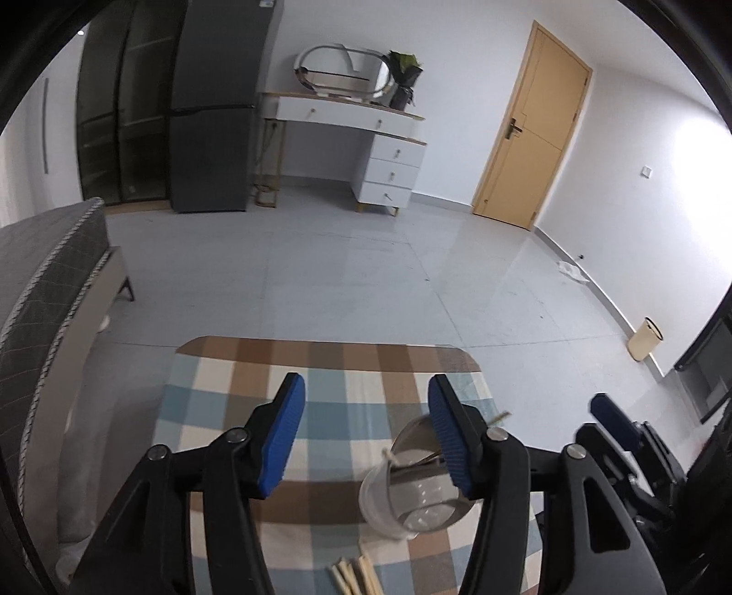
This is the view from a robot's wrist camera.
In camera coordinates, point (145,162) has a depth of 111 cm.
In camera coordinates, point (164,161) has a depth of 116 cm.
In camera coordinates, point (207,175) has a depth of 125 cm.
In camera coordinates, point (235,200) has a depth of 142 cm.
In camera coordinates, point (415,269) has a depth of 142 cm.
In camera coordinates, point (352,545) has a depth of 27 cm.
